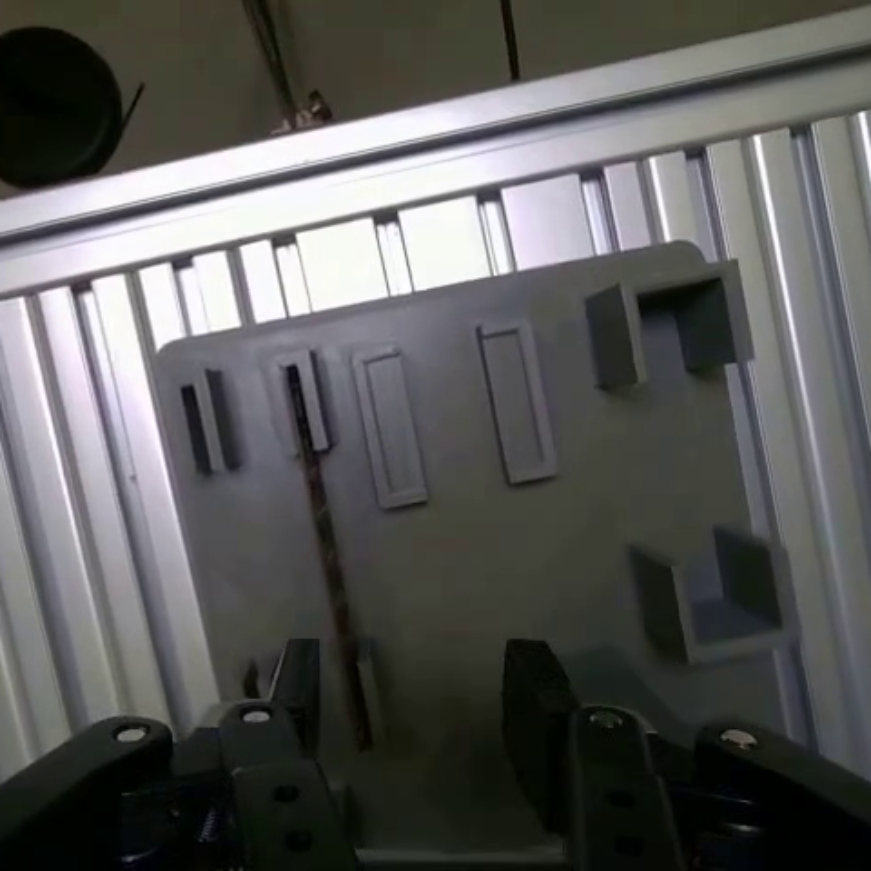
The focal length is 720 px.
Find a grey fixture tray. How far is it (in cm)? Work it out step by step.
Location: (521, 430)
Edges: (205, 619), (747, 516)
Span in the image = √((747 − 205)² + (619 − 516)²) = 552 px
True span ≈ 20.6 cm
Distance from the camera = focal length × true span ÷ span in the image = 720 × 20.6 ÷ 552 = 26.9 cm
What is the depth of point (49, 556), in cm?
27.8
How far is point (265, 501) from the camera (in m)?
0.267
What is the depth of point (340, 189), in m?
0.269
